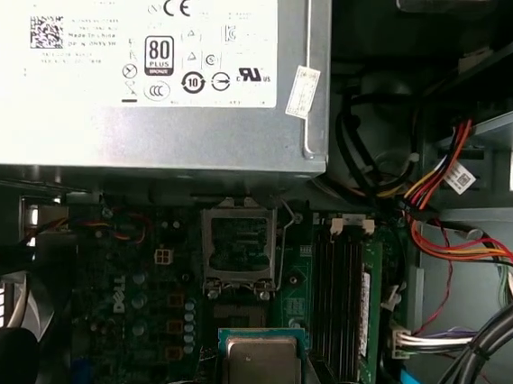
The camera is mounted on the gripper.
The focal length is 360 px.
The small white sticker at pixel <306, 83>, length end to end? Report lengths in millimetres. ~15 millimetres
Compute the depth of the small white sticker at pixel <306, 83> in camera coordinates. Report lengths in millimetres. ~107 millimetres
